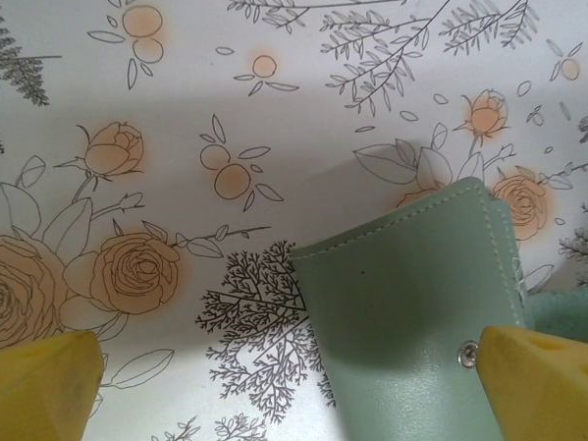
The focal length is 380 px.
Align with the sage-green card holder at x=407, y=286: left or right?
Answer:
Right
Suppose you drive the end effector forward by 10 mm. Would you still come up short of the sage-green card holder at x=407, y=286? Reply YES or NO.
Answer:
YES
